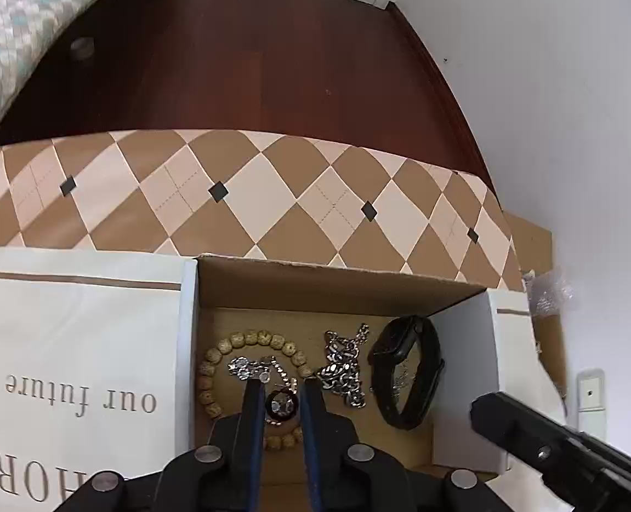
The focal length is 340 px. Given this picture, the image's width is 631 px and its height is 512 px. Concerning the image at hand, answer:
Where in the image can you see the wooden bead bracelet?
(221,350)

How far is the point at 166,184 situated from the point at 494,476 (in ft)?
0.96

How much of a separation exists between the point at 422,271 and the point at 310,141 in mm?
148

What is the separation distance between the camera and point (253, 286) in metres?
0.17

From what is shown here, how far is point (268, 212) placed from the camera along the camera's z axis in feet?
0.80

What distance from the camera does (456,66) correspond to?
1.15 meters

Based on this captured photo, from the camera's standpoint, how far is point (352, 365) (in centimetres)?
21.6

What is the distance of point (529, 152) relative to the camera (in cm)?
84.2

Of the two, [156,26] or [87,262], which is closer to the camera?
[87,262]

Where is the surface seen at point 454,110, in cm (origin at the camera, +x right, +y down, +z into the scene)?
(55.8, -58.7, 117.1)

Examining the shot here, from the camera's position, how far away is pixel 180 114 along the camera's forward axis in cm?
81.7

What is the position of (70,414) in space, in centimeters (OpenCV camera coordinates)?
(-14.7, 9.2, 14.6)

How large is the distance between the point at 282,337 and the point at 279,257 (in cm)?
5.8

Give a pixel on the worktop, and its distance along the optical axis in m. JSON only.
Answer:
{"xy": [58, 323], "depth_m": 0.165}

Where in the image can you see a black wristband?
(406, 367)

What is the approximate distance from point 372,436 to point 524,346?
0.647 feet

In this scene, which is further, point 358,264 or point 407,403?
point 358,264

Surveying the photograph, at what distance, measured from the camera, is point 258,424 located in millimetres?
89

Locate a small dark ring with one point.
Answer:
[281, 404]

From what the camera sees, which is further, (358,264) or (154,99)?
(154,99)

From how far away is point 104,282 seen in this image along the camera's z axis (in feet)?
0.61
